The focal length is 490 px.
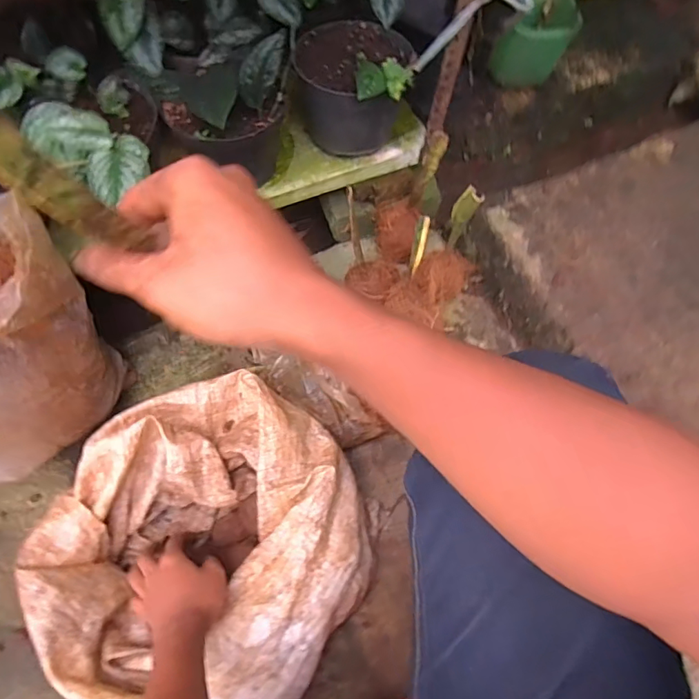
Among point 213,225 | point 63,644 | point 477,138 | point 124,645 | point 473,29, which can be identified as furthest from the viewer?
point 477,138

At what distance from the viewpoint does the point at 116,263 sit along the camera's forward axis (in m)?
0.241

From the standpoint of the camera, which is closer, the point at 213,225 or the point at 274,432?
the point at 213,225

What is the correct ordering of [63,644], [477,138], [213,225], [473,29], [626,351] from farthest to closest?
[477,138] > [626,351] > [473,29] > [63,644] > [213,225]

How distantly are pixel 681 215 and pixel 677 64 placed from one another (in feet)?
1.775

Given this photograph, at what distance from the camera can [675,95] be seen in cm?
127.4

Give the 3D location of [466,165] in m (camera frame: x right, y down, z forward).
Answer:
(0.269, -0.422, 1.132)

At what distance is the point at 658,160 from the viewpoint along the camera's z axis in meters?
1.062

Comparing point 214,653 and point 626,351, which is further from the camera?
point 626,351

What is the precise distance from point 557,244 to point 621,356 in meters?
0.246

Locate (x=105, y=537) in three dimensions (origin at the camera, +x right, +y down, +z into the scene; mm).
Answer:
(-306, 235, 617)

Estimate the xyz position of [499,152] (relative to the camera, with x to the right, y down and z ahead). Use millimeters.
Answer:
(351, -459, 1150)

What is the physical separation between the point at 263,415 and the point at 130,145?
1.148ft

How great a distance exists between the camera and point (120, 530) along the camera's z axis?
659mm

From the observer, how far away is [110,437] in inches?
23.78

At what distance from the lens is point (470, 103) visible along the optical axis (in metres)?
1.072

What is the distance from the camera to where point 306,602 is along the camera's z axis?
0.577 m

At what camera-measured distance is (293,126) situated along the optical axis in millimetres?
826

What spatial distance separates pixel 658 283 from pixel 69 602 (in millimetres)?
1035

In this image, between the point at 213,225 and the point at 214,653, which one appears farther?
the point at 214,653

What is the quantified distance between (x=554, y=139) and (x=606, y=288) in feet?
1.714

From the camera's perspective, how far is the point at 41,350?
1.834 feet

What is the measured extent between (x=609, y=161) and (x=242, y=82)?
2.719 ft
